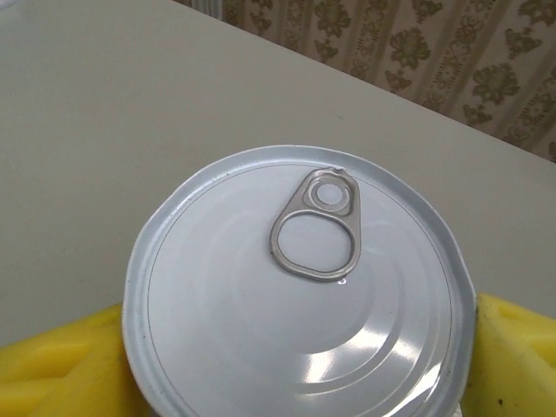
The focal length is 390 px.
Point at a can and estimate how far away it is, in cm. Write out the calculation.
Location: (299, 286)
Edges: (126, 281), (470, 281)
Span in the image = 470 − 126 = 344 px
True span ≈ 7.3 cm
Distance from the camera = focal length × true span / span in the image = 390 × 7.3 / 344 = 8.3 cm
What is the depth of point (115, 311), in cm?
8.5
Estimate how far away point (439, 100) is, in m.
0.650
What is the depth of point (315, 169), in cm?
10.2
